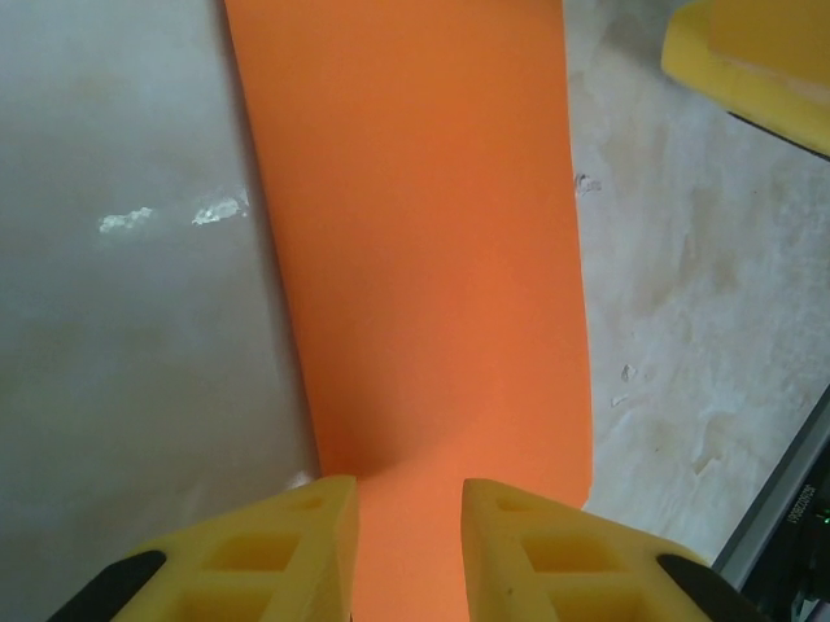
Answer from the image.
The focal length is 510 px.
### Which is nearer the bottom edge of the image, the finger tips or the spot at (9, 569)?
the spot at (9, 569)

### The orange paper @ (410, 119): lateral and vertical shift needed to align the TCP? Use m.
left 0.000 m, up 0.063 m

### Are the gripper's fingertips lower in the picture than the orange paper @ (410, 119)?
yes

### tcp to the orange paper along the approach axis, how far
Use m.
about 0.036 m

